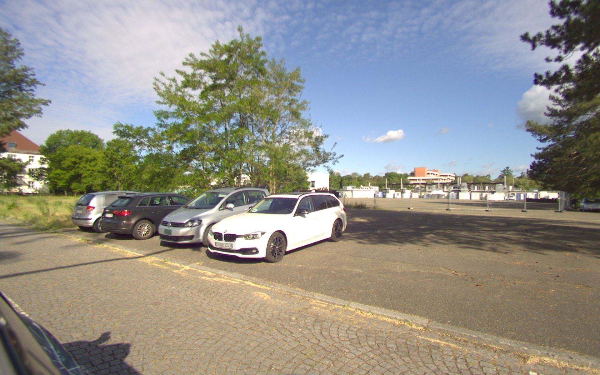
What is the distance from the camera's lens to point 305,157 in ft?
68.2

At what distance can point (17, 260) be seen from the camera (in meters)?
6.70

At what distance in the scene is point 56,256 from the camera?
7.16 m

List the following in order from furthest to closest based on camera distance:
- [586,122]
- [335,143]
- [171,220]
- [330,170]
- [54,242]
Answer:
1. [586,122]
2. [335,143]
3. [330,170]
4. [54,242]
5. [171,220]

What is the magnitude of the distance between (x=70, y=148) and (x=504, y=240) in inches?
3238

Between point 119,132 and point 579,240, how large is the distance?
18.1 meters

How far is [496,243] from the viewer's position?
8.38 meters

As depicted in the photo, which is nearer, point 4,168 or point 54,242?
point 54,242

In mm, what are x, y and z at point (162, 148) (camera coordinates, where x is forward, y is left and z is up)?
(16117, 6848, 1902)

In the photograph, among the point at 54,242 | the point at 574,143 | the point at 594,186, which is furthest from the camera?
the point at 594,186

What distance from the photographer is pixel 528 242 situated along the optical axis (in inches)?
335

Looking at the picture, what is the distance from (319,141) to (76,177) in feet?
233

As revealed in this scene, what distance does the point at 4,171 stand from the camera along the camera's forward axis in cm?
5369

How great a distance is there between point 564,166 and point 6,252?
1813 inches

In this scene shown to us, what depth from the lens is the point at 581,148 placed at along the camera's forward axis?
34726 mm

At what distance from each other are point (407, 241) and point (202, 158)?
1182 centimetres

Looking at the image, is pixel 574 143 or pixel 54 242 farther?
pixel 574 143

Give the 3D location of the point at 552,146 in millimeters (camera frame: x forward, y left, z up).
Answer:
(38729, -31895, 4814)

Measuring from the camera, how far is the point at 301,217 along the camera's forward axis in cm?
754

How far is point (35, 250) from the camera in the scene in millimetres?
7895

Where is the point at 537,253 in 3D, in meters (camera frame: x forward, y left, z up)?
(7.23, -5.62, -1.52)

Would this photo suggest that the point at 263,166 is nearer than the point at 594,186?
Yes

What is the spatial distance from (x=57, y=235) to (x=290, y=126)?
13717 millimetres
